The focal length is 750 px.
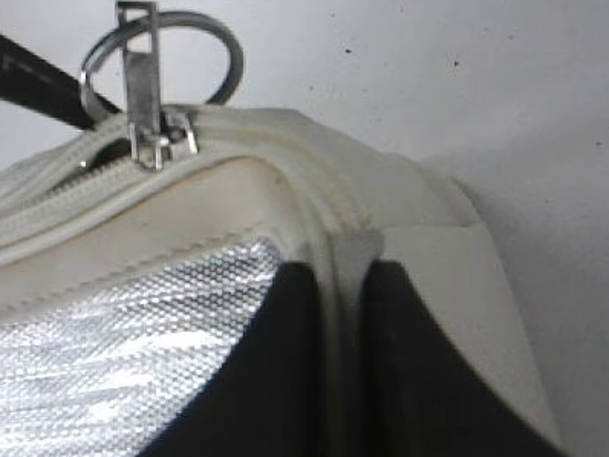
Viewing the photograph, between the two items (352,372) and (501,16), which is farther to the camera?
(501,16)

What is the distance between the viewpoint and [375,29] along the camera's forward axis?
245 millimetres

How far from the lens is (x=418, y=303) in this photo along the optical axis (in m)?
0.10

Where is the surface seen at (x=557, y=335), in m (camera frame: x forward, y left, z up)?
(0.227, -0.077, -0.032)

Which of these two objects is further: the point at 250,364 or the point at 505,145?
the point at 505,145

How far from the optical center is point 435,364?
88 millimetres

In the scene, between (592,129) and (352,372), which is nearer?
(352,372)

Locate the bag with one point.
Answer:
(89,337)

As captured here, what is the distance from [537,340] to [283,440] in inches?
6.74

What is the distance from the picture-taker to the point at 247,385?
8.6cm

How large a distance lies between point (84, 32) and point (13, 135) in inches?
2.15

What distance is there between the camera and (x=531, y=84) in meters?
0.23

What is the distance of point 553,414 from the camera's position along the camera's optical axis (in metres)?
0.23

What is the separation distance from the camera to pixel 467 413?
79 mm

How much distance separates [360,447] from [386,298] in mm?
19

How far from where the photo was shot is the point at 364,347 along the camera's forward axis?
3.98 inches

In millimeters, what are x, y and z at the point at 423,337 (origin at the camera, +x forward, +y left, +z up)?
(94, -15, -14)

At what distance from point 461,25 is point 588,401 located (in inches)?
4.77
